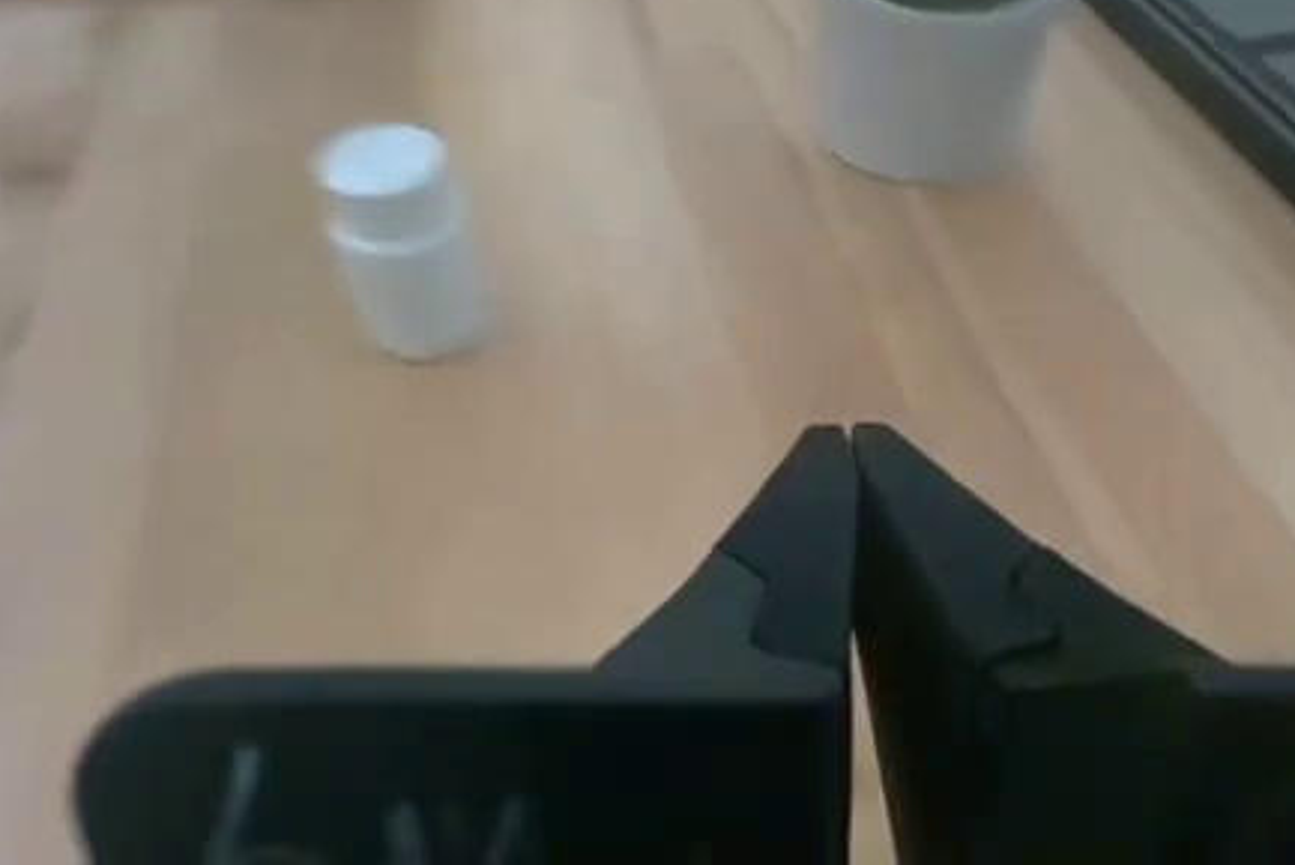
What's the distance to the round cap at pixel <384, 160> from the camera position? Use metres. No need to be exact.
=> 0.29 metres
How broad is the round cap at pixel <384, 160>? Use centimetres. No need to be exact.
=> 4 centimetres
